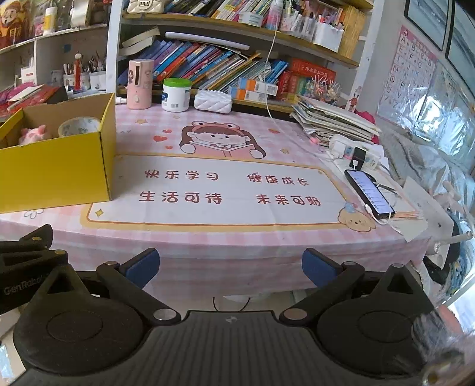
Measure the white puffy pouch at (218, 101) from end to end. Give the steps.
True size ≈ 12.1 cm
Opposite edges: (194, 98), (232, 104)
Apparent size = √((232 - 194)² + (104 - 98)²) = 38 px
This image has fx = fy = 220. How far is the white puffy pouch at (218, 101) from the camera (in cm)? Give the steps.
Distance = focal length × true size / apparent size = 220 × 12.1 / 38 = 70.1 cm
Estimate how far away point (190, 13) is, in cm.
56.8
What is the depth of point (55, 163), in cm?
23.0
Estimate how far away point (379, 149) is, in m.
0.62
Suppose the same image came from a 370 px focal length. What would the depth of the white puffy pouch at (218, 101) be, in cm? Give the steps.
Distance = focal length × true size / apparent size = 370 × 12.1 / 38 = 117.8 cm
